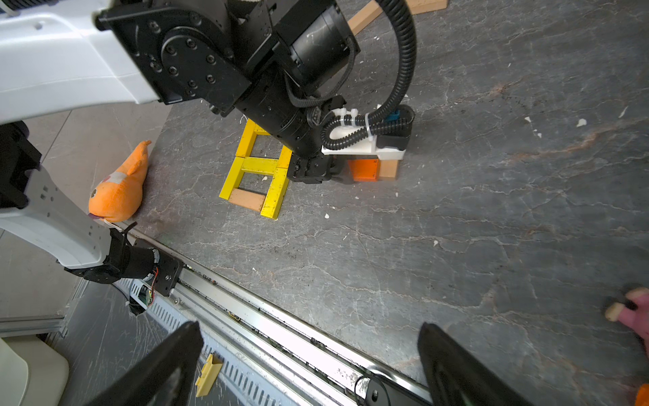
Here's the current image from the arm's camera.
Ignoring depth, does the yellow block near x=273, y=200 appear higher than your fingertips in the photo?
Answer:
yes
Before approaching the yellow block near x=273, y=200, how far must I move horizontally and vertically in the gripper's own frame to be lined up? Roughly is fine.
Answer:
left by 74 millimetres, down by 92 millimetres
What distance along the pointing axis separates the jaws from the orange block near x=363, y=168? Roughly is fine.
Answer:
roughly 265 millimetres
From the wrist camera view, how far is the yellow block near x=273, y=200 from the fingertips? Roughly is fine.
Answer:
roughly 328 millimetres
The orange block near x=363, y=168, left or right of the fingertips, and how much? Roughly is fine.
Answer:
right by 74 millimetres
